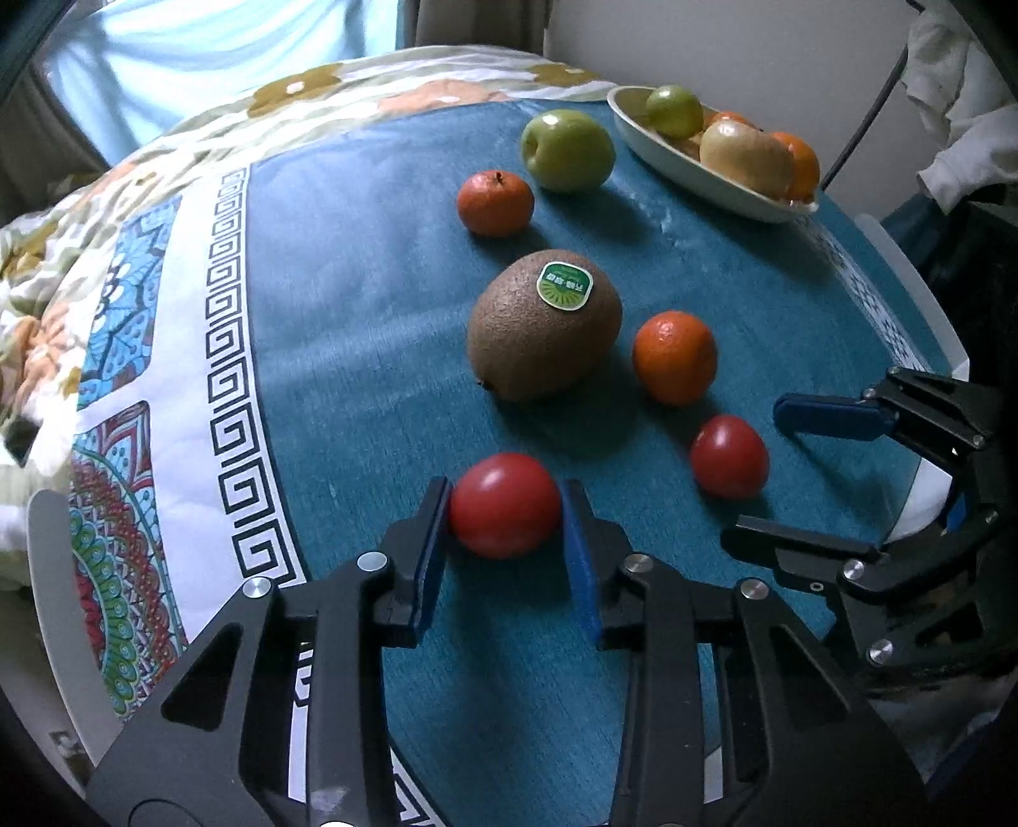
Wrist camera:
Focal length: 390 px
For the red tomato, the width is thirty-three millimetres.
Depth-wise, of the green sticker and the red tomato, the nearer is the red tomato.
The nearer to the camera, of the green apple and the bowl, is the green apple.
